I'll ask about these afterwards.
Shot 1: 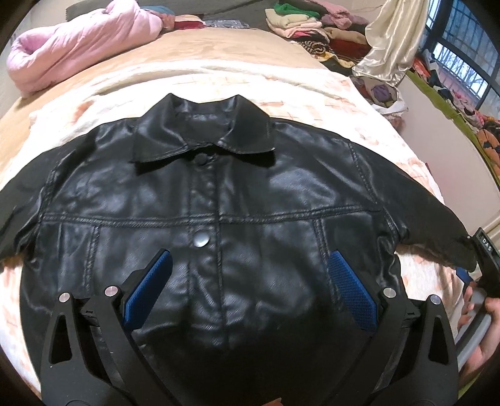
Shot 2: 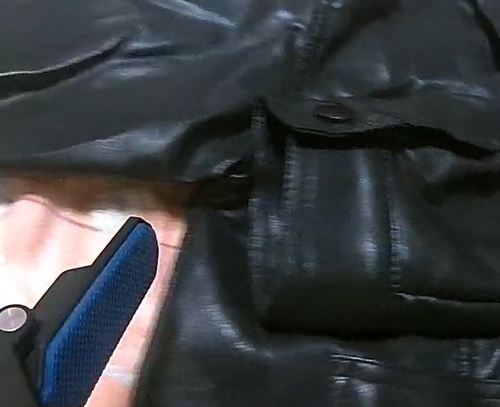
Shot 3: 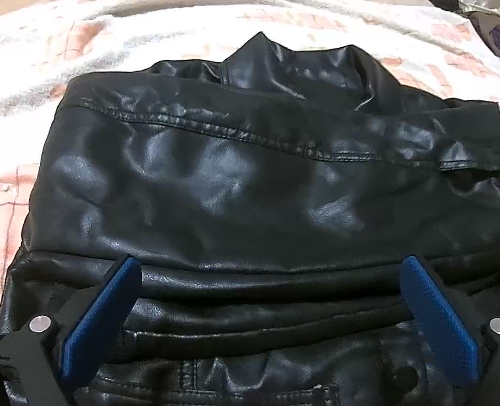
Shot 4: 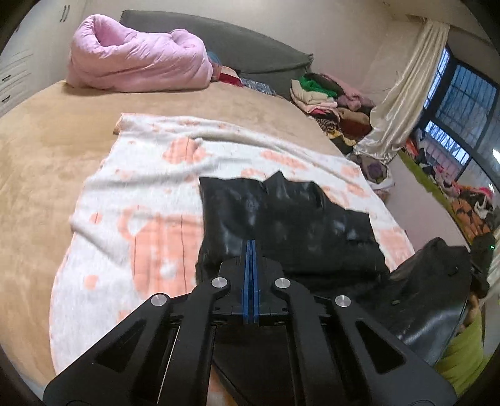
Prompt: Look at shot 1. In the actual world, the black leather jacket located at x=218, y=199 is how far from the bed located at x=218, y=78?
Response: About 0.336 m.

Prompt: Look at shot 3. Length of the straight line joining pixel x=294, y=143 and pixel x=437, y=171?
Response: Somewhere around 0.117 m.

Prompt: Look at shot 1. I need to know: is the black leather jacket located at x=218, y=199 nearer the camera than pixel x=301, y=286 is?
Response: No

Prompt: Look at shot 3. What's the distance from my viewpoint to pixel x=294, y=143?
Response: Around 0.218 m.

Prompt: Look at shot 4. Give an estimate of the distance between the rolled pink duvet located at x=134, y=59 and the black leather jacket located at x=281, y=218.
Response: They're about 0.849 m apart.

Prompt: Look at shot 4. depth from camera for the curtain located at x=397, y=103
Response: 1.377 m.

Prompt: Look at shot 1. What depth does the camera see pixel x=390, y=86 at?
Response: Maybe 1.038 m.

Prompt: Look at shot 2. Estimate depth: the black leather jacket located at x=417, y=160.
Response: It's 0.177 m away.

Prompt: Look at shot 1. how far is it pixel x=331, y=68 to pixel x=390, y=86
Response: Just about 0.528 m.

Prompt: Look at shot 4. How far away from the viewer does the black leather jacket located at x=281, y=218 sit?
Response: Maybe 0.342 m.

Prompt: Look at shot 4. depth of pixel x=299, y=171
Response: 0.598 m or so.

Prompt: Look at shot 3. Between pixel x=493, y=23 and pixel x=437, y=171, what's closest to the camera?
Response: Pixel x=437, y=171 sits closer.

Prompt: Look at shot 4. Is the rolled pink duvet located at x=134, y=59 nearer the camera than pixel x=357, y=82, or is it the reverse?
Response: That's the rolled pink duvet located at x=134, y=59.

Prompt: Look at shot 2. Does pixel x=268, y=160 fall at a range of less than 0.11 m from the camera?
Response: No

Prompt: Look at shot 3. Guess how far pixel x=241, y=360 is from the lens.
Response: Maybe 0.152 m.

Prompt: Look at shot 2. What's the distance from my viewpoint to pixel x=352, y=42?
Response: Depth: 0.231 m.

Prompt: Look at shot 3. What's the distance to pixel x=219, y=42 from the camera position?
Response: 0.354 m, roughly.

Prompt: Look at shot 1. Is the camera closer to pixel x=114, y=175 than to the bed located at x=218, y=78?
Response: Yes

